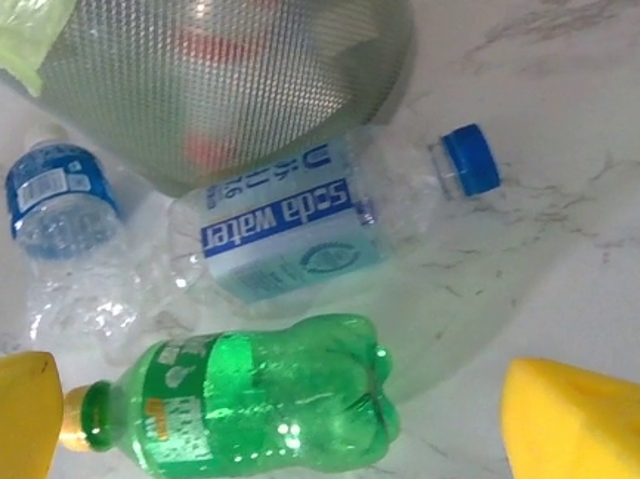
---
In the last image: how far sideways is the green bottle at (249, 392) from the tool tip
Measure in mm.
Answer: The horizontal offset in the image from the tool tip to the green bottle at (249, 392) is 13 millimetres to the left.
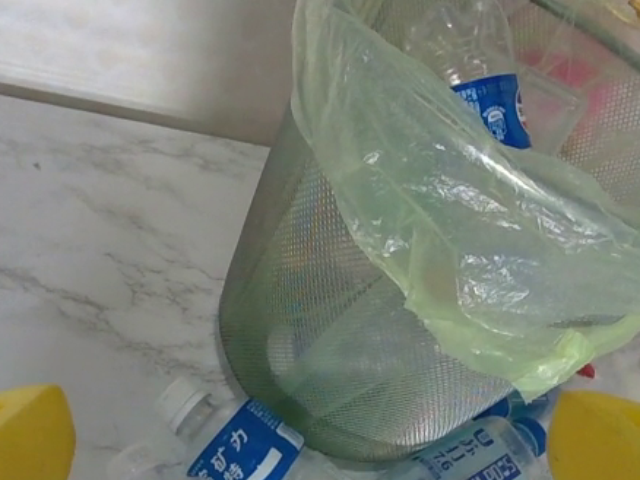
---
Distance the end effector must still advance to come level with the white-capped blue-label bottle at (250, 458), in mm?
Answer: The approach depth from the fingertips to the white-capped blue-label bottle at (250, 458) is about 155 millimetres.
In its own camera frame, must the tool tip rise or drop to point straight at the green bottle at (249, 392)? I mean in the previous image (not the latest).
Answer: For the jaws to point directly at the green bottle at (249, 392), the camera frame direction is down.
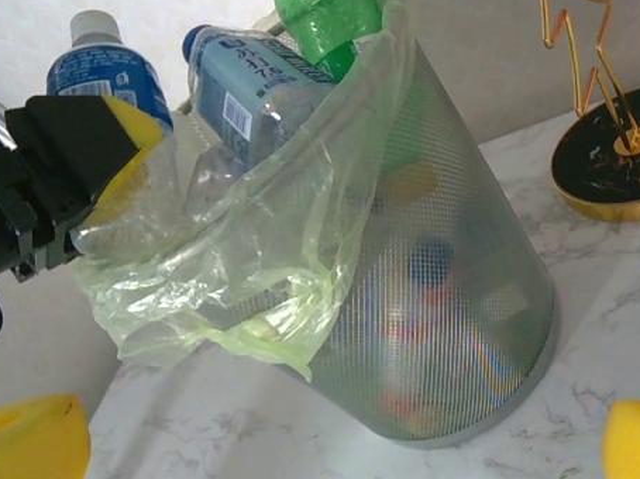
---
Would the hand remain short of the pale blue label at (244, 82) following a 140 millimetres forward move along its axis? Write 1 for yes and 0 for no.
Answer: 1
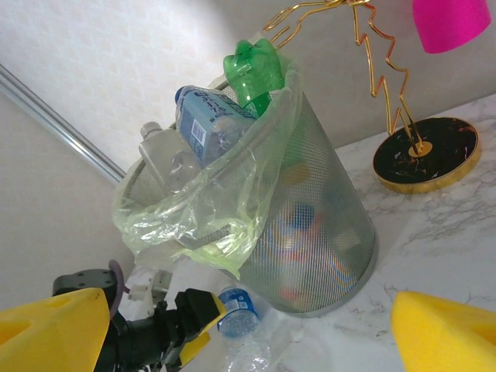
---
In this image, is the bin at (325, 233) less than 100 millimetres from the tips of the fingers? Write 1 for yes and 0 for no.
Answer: 0
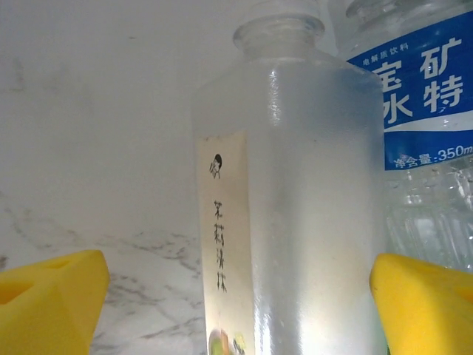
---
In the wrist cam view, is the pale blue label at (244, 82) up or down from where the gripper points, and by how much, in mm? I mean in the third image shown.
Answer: The vertical component of the pale blue label at (244, 82)'s offset from the gripper axis, in the wrist image, is 15 millimetres up.
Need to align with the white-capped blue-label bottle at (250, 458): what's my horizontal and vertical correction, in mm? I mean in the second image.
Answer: Centering the claw on the white-capped blue-label bottle at (250, 458) means moving it 35 millimetres to the left and 199 millimetres down.
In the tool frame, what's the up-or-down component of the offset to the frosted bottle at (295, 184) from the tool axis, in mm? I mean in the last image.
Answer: The gripper-frame vertical offset from the gripper line to the frosted bottle at (295, 184) comes out to 30 millimetres up.
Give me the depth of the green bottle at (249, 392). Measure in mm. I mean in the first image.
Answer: From the lens, the green bottle at (249, 392) is about 237 millimetres away.
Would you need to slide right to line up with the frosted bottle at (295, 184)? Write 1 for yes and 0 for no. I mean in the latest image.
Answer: 1
